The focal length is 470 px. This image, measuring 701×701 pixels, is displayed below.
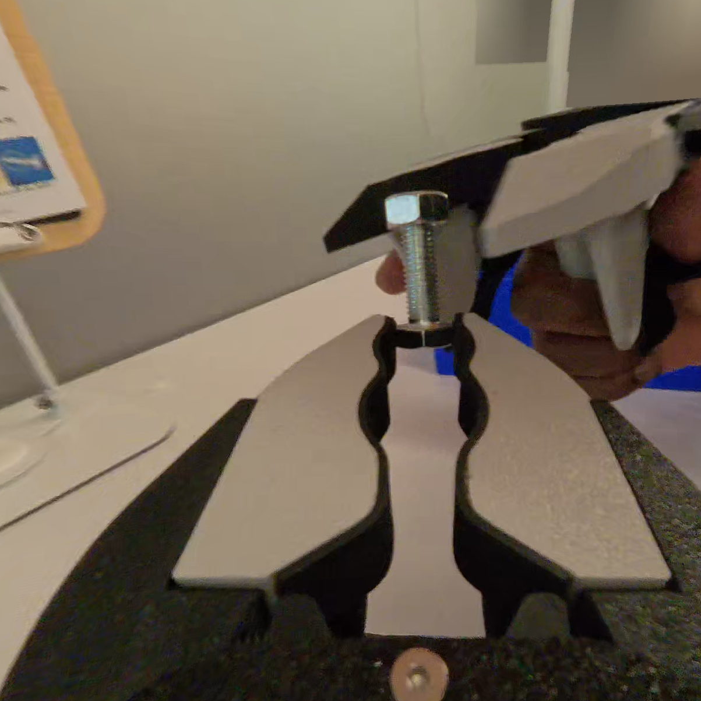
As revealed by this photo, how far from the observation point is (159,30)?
578 mm

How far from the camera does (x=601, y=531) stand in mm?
65

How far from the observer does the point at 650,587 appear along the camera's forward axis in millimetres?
57

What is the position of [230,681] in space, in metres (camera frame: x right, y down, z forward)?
(-0.012, 0.035, 0.051)

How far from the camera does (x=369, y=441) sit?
86 mm

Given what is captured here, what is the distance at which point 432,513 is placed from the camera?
28.4 cm

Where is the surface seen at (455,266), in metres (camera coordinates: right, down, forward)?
(0.041, -0.031, 0.171)

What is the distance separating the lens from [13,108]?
41.4 centimetres

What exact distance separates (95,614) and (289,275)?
2.439 feet

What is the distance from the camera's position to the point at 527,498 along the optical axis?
0.071 meters

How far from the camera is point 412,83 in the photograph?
3.266 feet

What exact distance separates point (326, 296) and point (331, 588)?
687mm

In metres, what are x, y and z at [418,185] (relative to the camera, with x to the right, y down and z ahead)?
(0.023, -0.051, 0.146)

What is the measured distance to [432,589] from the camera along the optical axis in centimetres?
23.3

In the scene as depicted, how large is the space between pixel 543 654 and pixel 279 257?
75.0 cm
